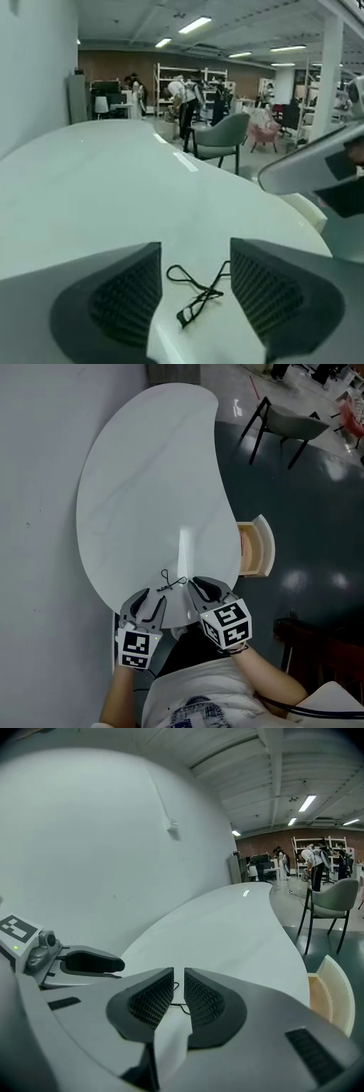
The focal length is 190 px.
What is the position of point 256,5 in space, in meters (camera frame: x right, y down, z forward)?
(1.377, -3.264, 2.466)

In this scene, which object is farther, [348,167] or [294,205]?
[294,205]

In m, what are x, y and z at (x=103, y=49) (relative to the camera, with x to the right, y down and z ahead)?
(-2.267, -3.588, 4.321)

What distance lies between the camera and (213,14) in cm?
307.6

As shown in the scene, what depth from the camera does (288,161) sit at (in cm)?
13.2

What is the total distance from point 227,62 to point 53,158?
5.87 metres

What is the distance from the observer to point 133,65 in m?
4.72

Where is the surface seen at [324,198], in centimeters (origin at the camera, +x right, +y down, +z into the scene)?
(12.4, 1.9, 14.3)

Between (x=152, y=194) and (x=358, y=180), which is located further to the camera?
(x=152, y=194)

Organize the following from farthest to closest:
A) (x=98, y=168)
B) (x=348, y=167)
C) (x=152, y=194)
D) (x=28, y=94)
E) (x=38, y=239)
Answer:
(x=28, y=94), (x=98, y=168), (x=152, y=194), (x=38, y=239), (x=348, y=167)

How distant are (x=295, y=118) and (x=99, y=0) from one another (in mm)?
5009

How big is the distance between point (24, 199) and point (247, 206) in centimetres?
41.9

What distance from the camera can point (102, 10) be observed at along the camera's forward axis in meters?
2.79

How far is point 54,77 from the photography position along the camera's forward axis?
1.00m

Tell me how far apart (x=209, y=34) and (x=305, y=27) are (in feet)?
8.05

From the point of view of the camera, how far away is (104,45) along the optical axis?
4.28m

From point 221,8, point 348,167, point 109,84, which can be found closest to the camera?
point 348,167

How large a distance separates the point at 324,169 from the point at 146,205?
280 mm

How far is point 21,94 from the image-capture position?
0.57 metres

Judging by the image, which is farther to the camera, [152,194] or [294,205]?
[294,205]

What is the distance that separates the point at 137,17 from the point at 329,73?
13.810ft

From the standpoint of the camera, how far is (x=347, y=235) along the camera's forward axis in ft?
4.18

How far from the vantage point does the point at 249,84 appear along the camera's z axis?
5078 millimetres
